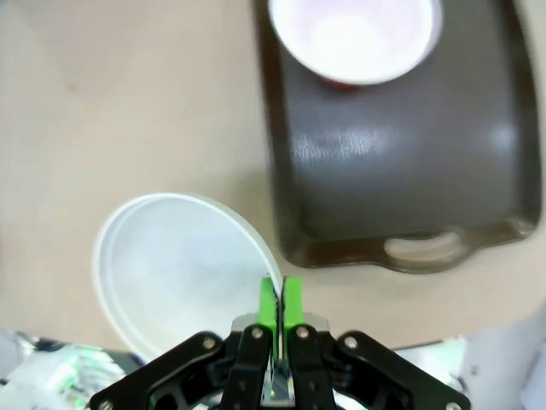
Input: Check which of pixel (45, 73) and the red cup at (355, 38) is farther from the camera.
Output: pixel (45, 73)
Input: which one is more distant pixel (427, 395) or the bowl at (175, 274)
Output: bowl at (175, 274)
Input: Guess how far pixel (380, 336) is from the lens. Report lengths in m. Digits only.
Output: 0.323
